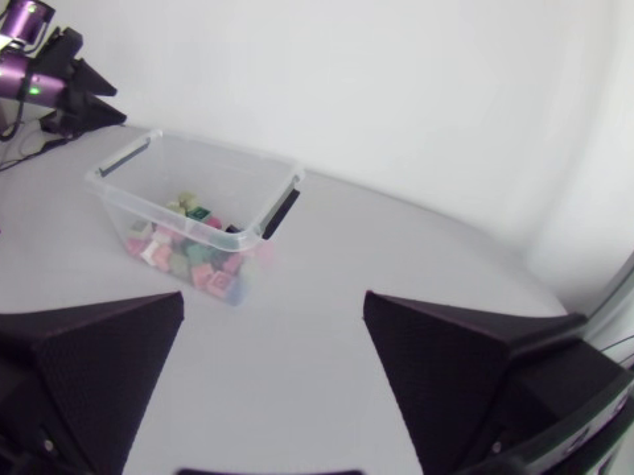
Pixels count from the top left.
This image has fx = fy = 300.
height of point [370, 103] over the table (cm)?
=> 20.4cm
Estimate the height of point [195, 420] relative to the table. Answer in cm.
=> 0.0cm
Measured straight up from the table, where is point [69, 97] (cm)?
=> 29.4cm
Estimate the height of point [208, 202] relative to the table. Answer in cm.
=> 5.6cm
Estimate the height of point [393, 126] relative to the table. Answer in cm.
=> 16.7cm
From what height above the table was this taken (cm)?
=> 39.0cm
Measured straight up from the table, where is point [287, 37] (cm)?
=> 31.8cm
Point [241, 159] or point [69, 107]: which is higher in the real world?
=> point [69, 107]
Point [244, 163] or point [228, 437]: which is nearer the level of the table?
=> point [228, 437]
